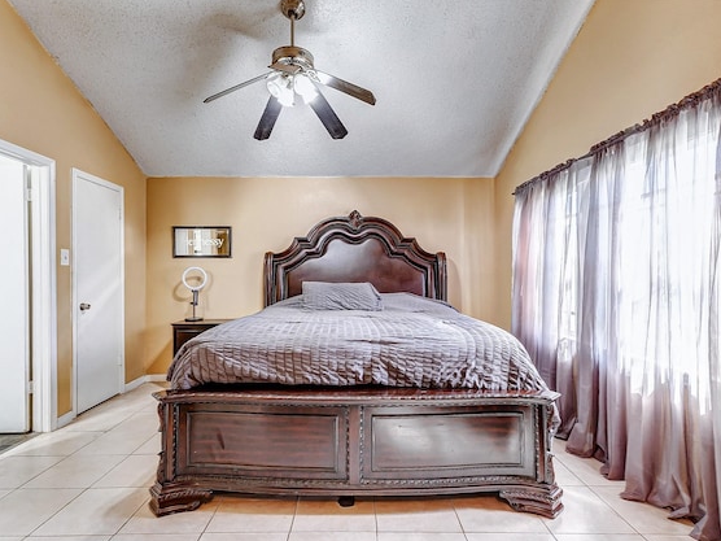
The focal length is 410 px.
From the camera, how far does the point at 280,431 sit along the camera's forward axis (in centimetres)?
203

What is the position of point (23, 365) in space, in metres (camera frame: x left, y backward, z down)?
(2.53, -3.11, 0.71)

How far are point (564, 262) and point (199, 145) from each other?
3.53 meters

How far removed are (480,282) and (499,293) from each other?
258 mm

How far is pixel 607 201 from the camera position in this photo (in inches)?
96.2

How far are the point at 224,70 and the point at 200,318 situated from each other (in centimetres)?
247

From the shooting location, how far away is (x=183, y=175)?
4550mm

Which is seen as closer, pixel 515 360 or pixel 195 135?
pixel 515 360

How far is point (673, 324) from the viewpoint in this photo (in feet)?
6.37

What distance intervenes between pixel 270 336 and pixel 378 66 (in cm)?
234

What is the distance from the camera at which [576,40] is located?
2.96m

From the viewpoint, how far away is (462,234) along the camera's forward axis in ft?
15.0

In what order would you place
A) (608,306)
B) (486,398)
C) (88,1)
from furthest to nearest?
1. (88,1)
2. (608,306)
3. (486,398)

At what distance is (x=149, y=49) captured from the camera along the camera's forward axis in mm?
3150

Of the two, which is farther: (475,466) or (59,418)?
(59,418)

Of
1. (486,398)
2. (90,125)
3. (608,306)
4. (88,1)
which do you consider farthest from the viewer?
(90,125)

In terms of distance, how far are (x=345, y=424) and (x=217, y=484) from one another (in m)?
0.72

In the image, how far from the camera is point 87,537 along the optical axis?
189cm

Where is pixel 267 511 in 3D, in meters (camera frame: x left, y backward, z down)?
(0.47, -2.07, 1.23)

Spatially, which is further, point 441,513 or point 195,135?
point 195,135

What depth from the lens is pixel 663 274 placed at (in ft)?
6.60

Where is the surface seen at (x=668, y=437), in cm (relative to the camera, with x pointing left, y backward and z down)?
(-153, -196, 83)

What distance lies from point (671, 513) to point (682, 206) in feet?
4.91
